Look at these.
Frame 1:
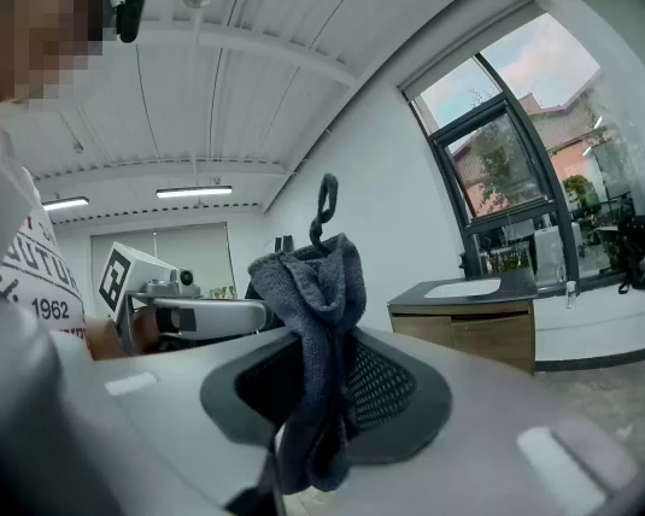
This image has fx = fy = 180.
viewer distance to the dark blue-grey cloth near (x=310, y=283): 0.10 m
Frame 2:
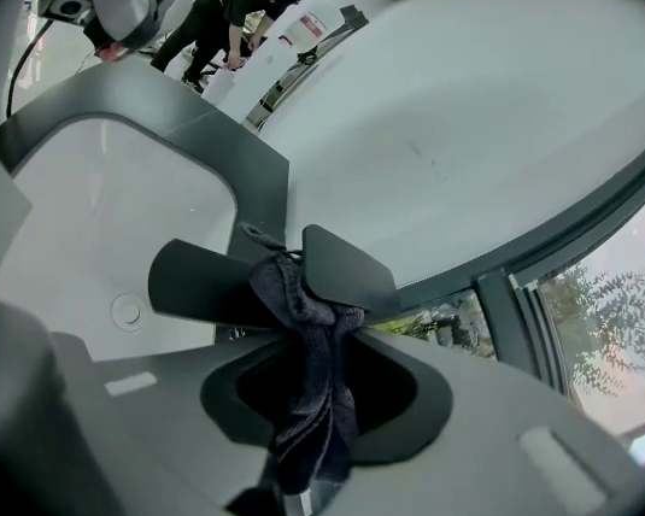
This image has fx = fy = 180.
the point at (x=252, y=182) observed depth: 0.33 m
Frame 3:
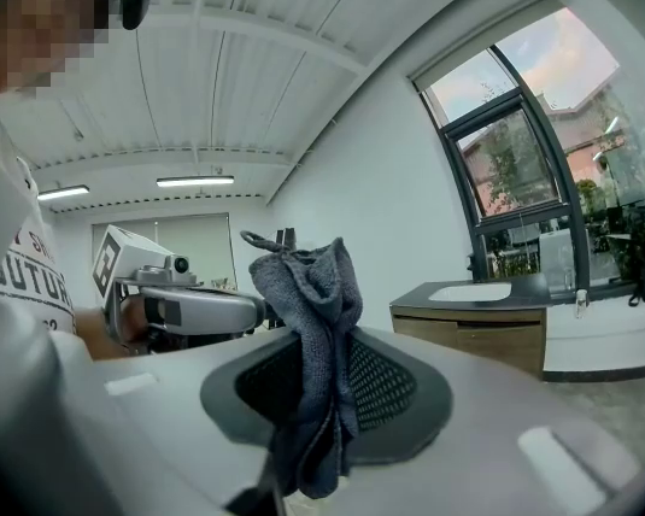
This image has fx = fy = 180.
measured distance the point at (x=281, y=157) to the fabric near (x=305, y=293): 3.18 m
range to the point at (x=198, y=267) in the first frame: 3.67 m
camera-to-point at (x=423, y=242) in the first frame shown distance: 1.38 m
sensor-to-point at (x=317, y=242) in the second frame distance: 0.11 m
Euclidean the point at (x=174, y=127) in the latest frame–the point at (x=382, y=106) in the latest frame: 2.43 m
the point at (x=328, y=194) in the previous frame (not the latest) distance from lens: 0.35 m
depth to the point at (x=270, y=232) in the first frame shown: 4.50 m
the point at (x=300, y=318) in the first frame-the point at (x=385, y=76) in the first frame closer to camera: the point at (x=300, y=318) in the first frame
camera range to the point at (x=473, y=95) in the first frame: 0.89 m
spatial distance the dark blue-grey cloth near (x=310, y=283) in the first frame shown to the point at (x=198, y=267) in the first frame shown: 4.52 m
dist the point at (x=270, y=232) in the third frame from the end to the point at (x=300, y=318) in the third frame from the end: 4.65 m
